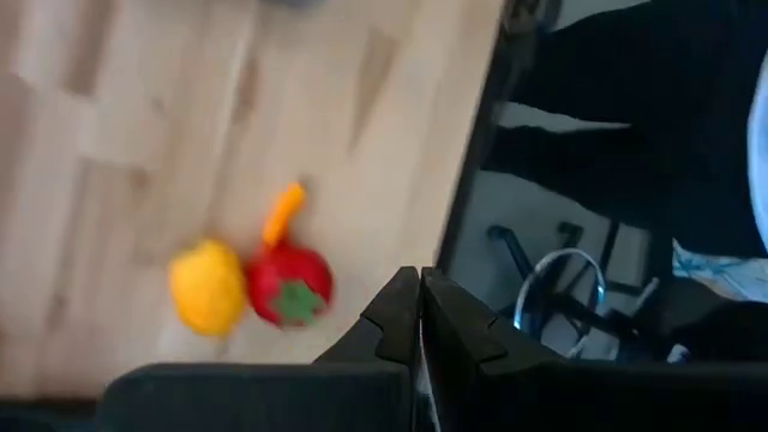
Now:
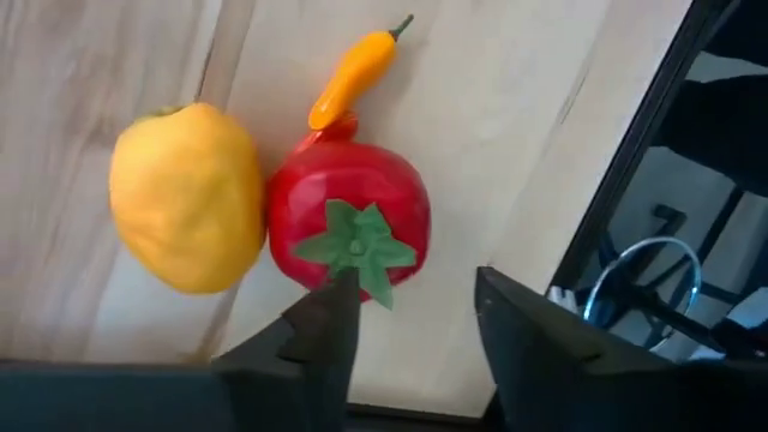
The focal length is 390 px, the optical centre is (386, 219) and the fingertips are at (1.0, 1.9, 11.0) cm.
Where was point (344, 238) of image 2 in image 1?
[289, 298]
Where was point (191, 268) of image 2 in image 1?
[217, 320]
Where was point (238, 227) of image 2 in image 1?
[236, 298]
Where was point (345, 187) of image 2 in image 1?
[287, 274]
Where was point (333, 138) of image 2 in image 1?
[279, 248]
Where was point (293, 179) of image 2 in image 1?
[261, 273]
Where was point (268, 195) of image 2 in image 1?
[248, 278]
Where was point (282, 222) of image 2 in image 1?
[258, 293]
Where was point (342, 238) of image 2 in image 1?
[287, 298]
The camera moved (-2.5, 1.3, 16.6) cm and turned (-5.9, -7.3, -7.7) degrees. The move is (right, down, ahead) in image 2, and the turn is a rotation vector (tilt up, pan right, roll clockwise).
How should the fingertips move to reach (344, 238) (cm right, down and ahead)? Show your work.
In image 1: (289, 298)
Lens distortion: small
With the camera's turn undone = (289, 298) rotated by (5.9, 7.3, 7.7) degrees = (335, 246)
Parallax in x = 335 − 344 = -9 px, too small to triangulate
Estimated depth ≈ 13.8 cm
Right of the camera = (x − centre x) × depth / focal length = (344 − 386) × 13.8 / 390 = -1.5 cm
Down from the camera = (y − centre y) × depth / focal length = (238 − 219) × 13.8 / 390 = 0.7 cm
Offset = (right, down, depth) − fingertips = (-1.5, 0.7, 13.8) − (1.0, 1.9, 11.0) = (-2.5, -1.2, 2.8) cm
Between the fingers? no
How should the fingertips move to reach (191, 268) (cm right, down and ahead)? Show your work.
In image 1: (217, 320)
Lens distortion: small
With the camera's turn undone = (217, 320) rotated by (5.9, 7.3, 7.7) degrees = (267, 256)
Parallax in x = 267 − 191 = 76 px
Pixels from centre = 267 − 386 = -119 px
Depth = (focal length × move right − pixels from centre × move ahead) / parallax = (390 × (-2.5) − (-119) × 16.6) / 76 = (-975 − (-1975.4)) / 76 = 1000.4 / 76 = 13.2 cm
Right of the camera = (x − centre x) × depth / focal length = (191 − 386) × 13.2 / 390 = -6.6 cm
Down from the camera = (y − centre y) × depth / focal length = (268 − 219) × 13.2 / 390 = 1.7 cm
Offset = (right, down, depth) − fingertips = (-6.6, 1.7, 13.2) − (1.0, 1.9, 11.0) = (-7.6, -0.2, 2.2) cm
Between the fingers? no
